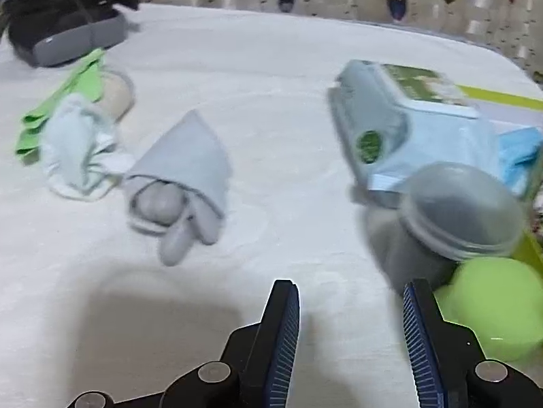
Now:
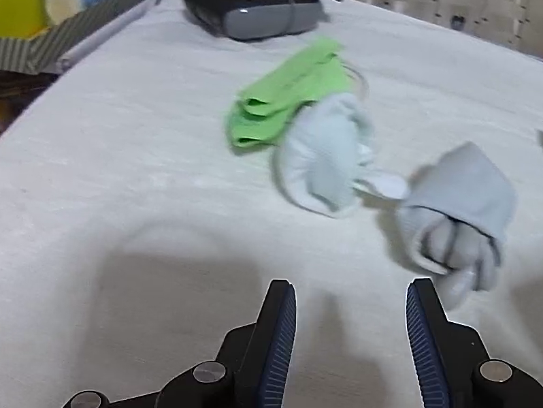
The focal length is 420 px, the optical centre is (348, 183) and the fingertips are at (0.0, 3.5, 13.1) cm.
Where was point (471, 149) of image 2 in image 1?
[191, 116]
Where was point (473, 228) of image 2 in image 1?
[176, 185]
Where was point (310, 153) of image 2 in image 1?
[54, 149]
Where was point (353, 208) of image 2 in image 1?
[103, 190]
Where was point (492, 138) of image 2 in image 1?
[269, 105]
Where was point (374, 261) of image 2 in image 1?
[117, 230]
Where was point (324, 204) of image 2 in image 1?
[76, 190]
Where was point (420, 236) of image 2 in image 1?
[130, 201]
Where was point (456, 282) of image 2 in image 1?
[171, 237]
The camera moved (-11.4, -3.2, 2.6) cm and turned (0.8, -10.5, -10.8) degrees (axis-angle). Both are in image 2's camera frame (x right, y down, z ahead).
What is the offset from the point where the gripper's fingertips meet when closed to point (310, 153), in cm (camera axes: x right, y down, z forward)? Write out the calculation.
Match in image 1: (54, 149)
Lens distortion: too large to triangulate
Depth by eye ≈ 21.9 cm
Right of the camera = (x - centre x) · depth / focal length = (310 - 348) · 21.9 / 420 = -2.0 cm
Down from the camera = (y - centre y) · depth / focal length = (153 - 183) · 21.9 / 420 = -1.6 cm
Offset = (right, down, depth) - fingertips = (-2.0, -1.6, 21.9) - (0.0, 3.5, 13.1) = (-2.0, -5.1, 8.8) cm
Between the fingers? no
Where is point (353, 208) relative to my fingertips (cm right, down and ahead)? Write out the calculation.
Match in image 1: (103, 190)
Lens distortion: too large to triangulate
Depth by eye ≈ 24.7 cm
Right of the camera = (x - centre x) · depth / focal length = (353 - 348) · 24.7 / 420 = 0.3 cm
Down from the camera = (y - centre y) · depth / focal length = (208 - 183) · 24.7 / 420 = 1.5 cm
Offset = (right, down, depth) - fingertips = (0.3, 1.5, 24.7) - (0.0, 3.5, 13.1) = (0.3, -2.0, 11.6) cm
Between the fingers? no
